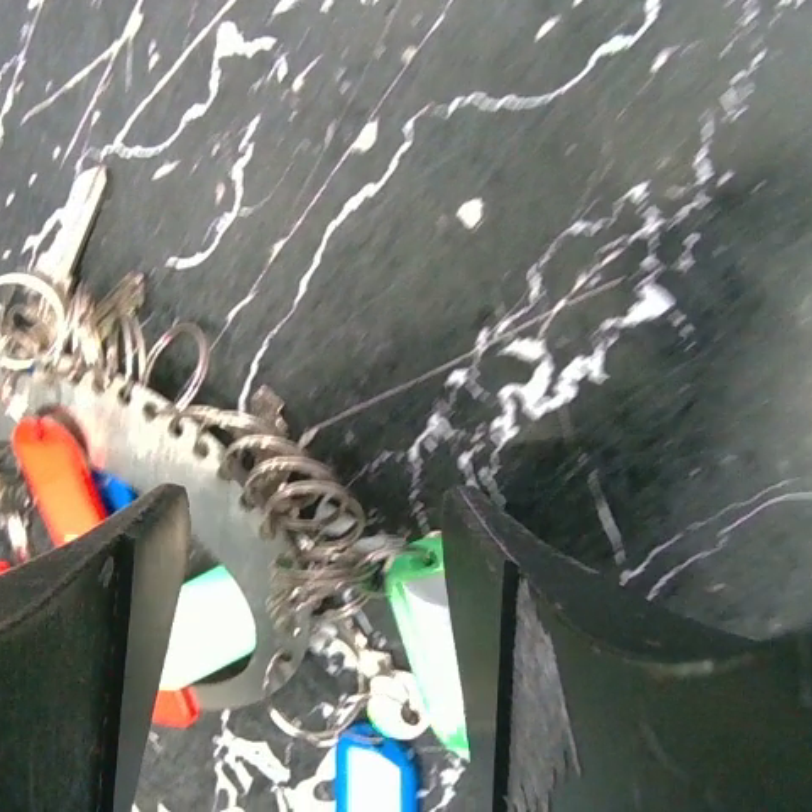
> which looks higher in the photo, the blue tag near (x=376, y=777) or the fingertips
the fingertips
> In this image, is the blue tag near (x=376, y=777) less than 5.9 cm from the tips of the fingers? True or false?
false
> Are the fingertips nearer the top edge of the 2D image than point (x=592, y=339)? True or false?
false
